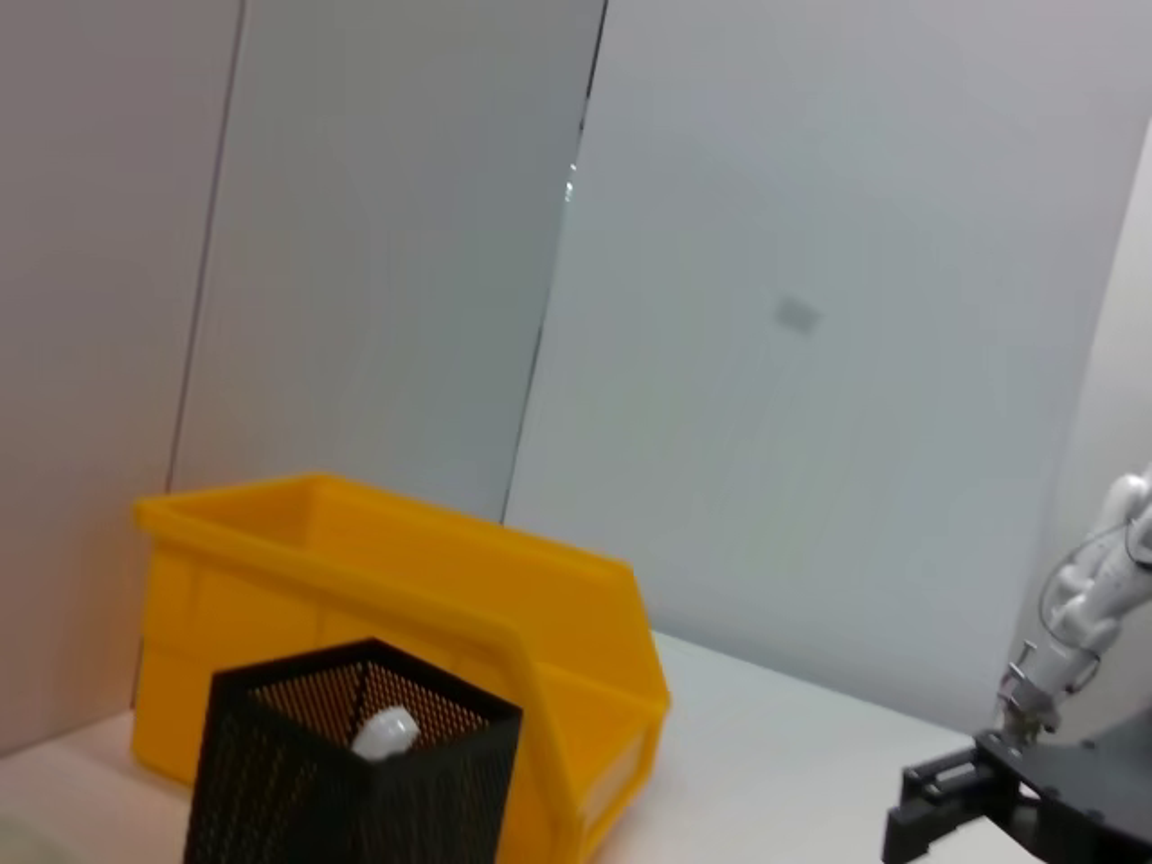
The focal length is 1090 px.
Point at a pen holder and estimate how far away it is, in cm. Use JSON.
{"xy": [344, 776], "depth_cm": 30.4}
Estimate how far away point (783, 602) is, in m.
0.844
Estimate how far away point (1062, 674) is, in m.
1.928
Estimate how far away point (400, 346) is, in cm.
69.3
